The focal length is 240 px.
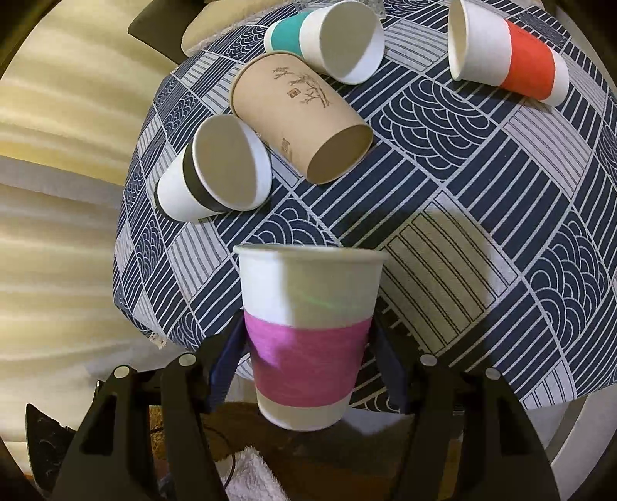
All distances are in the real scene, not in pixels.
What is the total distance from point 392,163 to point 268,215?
9.8cm

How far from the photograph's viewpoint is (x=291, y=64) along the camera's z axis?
0.380 feet

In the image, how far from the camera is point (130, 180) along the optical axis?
32.6cm

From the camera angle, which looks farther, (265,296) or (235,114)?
(235,114)

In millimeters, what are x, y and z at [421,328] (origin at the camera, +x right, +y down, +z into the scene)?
(68, 43, 124)

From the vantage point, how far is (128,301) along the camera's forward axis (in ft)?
0.936

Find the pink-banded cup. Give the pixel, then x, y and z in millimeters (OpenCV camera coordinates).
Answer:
[309,339], at (1, 31, 85)

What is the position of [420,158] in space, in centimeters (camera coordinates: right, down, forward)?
(7.4, -6.3, 13.2)

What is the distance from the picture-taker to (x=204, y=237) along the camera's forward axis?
8.30 inches

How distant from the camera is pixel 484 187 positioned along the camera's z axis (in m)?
0.112

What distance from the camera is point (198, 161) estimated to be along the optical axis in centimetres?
12.2

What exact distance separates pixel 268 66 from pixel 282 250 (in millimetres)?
125

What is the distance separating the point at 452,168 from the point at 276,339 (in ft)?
0.464

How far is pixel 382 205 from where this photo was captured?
14.2 cm

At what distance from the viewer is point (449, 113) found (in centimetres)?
12.3

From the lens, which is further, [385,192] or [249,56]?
[249,56]

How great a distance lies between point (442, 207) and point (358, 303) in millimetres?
86

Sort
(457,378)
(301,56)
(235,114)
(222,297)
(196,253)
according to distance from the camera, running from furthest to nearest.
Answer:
(196,253), (222,297), (235,114), (301,56), (457,378)
